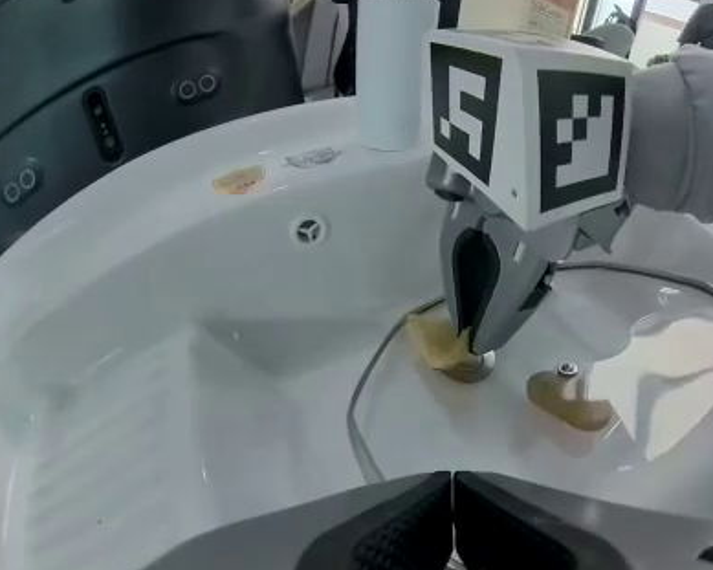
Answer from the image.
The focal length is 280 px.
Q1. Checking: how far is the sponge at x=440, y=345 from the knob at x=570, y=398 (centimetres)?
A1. Around 10.8 centimetres.

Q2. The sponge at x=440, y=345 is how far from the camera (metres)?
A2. Depth: 0.205 metres.

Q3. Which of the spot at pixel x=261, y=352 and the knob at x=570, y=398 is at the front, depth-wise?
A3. The nearer one is the knob at x=570, y=398.

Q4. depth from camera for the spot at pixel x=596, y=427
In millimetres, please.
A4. Roughly 121 millimetres.

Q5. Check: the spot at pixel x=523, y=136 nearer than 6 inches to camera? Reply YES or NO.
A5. YES.

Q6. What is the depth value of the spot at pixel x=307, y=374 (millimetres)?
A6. 237 millimetres from the camera.

